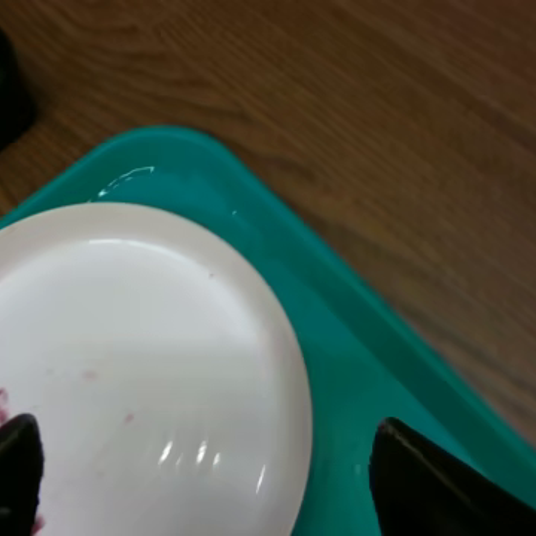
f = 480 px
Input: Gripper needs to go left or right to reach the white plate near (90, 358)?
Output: left
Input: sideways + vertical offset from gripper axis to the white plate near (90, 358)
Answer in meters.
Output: 0.053 left / 0.059 down
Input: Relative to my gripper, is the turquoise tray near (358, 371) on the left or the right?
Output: right
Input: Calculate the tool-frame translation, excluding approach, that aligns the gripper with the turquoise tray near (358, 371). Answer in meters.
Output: 0.066 right / 0.057 down
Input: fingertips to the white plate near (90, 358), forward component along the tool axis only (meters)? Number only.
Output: 0.112
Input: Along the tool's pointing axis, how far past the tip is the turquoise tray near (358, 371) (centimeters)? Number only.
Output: 9.9
